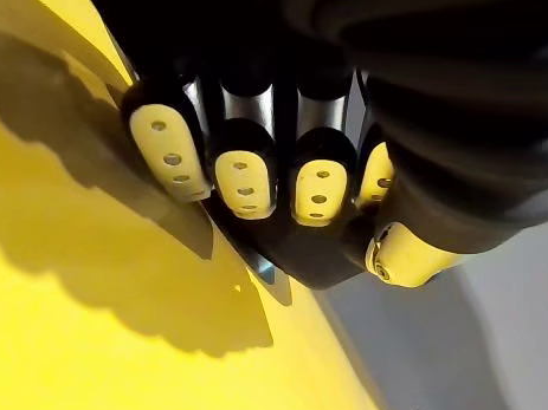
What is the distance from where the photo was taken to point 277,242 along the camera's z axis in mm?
147

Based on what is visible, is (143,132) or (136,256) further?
(143,132)

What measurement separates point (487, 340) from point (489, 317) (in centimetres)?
6.1

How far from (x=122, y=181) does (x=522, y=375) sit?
1.037 meters

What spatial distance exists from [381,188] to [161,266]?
0.059 metres

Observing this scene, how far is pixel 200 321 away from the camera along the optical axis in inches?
2.89

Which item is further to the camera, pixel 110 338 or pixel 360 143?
pixel 360 143

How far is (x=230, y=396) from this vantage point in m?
0.064

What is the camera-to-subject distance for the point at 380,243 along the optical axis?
3.84 inches

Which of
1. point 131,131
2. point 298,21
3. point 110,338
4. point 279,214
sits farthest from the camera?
point 279,214

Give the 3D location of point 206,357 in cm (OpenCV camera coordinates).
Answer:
(-1.2, 2.8, 6.6)

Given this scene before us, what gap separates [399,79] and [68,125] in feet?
0.212

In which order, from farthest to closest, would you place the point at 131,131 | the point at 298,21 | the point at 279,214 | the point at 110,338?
the point at 279,214 > the point at 131,131 > the point at 298,21 > the point at 110,338

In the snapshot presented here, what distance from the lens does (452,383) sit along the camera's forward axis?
0.789 m

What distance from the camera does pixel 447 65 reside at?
0.052 metres

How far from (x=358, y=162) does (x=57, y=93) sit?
0.233ft

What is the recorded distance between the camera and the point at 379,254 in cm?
9.9

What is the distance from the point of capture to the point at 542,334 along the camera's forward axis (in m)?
0.760

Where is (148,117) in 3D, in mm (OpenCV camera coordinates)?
(-32, -23, 100)

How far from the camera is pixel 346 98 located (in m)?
0.098

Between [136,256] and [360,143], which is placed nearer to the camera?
[136,256]

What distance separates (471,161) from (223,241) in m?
0.077

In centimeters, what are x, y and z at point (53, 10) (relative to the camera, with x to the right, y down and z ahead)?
(-5.5, -4.9, 10.2)
